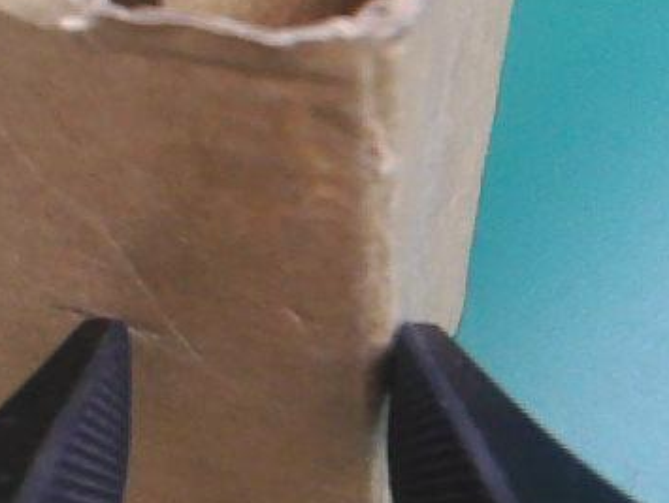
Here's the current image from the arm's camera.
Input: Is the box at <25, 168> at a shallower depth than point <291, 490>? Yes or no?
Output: Yes
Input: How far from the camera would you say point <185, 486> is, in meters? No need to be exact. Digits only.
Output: 0.15
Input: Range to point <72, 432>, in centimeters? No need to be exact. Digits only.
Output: 9
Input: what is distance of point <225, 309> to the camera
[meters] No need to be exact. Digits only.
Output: 0.11
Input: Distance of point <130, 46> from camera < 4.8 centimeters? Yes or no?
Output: No
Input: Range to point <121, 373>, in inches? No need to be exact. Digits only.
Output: 4
